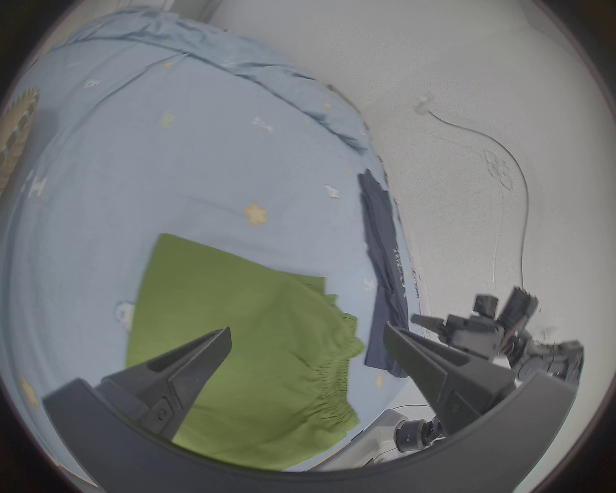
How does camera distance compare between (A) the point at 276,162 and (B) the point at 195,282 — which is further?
(A) the point at 276,162

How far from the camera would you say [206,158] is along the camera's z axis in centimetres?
21.0

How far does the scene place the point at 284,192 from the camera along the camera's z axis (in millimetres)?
298

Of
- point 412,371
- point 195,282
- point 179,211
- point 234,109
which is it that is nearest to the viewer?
point 412,371

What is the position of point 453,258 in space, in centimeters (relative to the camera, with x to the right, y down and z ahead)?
(61.9, 4.9, 56.6)

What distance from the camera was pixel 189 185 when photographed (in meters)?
0.184

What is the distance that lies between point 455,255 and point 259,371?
79.6 centimetres

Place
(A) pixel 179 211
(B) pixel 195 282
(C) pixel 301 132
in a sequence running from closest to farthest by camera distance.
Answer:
(B) pixel 195 282 → (A) pixel 179 211 → (C) pixel 301 132

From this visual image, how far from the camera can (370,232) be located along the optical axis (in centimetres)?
47.7

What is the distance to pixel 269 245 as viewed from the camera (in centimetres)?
24.2

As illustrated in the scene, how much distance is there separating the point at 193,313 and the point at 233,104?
41.1 centimetres

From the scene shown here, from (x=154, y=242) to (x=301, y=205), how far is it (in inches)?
9.60

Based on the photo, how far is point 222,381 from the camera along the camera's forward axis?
13.3 centimetres

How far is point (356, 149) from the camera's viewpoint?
26.64 inches

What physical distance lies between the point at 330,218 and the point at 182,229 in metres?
0.286

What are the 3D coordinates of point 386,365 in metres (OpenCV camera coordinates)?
(0.195, 0.293, 0.335)

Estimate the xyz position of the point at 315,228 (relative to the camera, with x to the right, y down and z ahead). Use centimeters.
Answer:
(1.4, -3.6, 32.2)

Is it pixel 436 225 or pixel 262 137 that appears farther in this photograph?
pixel 436 225

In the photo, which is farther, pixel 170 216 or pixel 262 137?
pixel 262 137

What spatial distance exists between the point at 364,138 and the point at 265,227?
69.3 cm

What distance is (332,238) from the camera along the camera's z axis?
13.74 inches

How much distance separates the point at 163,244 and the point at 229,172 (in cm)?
15.3

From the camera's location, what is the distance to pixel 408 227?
0.754m
